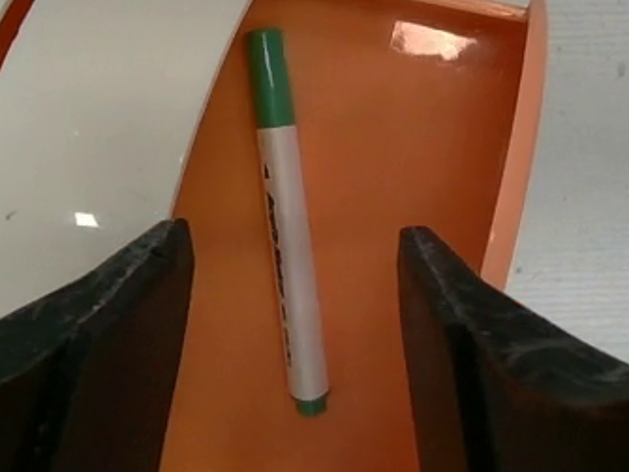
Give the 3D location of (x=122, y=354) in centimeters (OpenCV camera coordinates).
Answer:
(-2.6, 1.6, 10.4)

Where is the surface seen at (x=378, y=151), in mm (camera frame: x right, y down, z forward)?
(20, -26, 227)

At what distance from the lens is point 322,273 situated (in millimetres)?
237

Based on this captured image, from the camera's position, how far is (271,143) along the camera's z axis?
22.5 centimetres

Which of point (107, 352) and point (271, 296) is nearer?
point (107, 352)

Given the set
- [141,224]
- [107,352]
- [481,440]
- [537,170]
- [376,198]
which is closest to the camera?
[481,440]

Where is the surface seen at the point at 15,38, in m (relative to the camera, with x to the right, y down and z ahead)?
(-0.074, -0.049, 0.178)

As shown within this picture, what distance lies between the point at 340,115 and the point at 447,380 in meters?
0.149

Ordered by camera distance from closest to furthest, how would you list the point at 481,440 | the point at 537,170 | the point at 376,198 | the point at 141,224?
the point at 481,440 < the point at 141,224 < the point at 376,198 < the point at 537,170

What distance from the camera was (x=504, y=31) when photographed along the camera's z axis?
0.661 ft

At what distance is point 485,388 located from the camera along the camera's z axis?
0.072 m

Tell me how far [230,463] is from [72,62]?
14.5cm

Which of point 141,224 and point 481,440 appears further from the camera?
point 141,224

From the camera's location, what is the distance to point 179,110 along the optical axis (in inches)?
6.69

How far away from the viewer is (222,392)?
251mm

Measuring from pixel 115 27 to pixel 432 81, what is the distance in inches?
3.76

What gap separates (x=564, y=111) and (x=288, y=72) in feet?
0.700

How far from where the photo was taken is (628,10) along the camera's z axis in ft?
1.216

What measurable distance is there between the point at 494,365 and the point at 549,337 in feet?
0.047

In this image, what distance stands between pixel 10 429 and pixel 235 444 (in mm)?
191

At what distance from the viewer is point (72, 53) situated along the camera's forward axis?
0.576 ft

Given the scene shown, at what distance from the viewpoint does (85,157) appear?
6.77 inches

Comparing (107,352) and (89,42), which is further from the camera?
(89,42)
